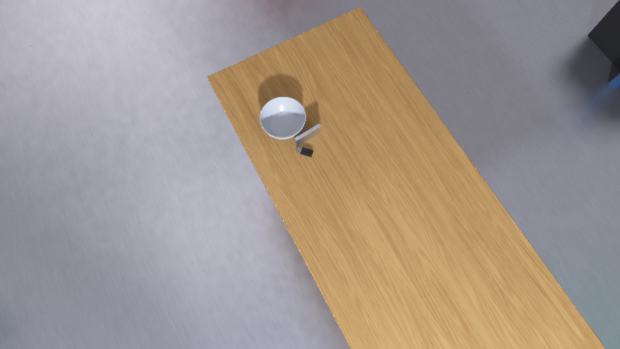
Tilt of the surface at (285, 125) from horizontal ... 0°
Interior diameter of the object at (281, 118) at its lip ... 4.7in
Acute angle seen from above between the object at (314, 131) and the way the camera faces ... 60°
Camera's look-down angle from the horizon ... 70°
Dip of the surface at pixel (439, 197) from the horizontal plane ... 0°
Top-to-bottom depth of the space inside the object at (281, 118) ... 1.5in
